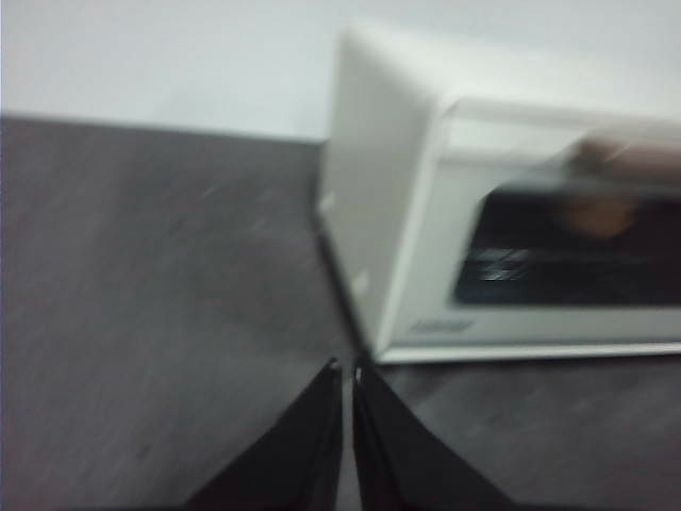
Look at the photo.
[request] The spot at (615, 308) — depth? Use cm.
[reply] 34.0
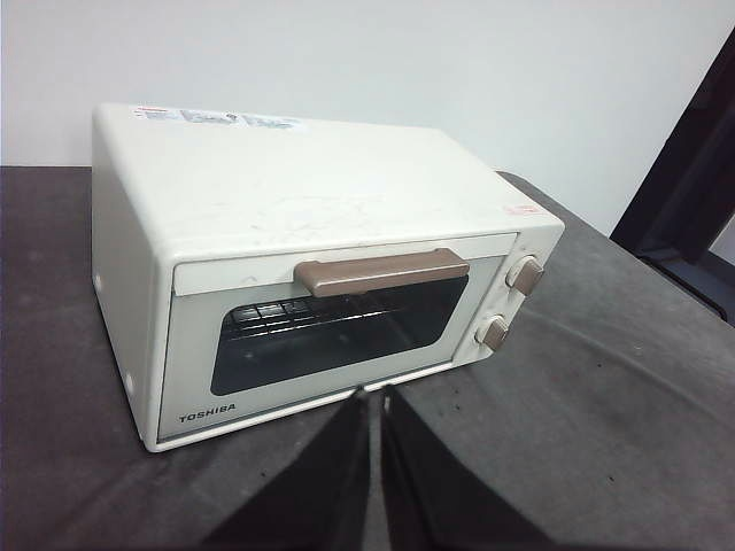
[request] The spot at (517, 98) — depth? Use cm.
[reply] 106.6
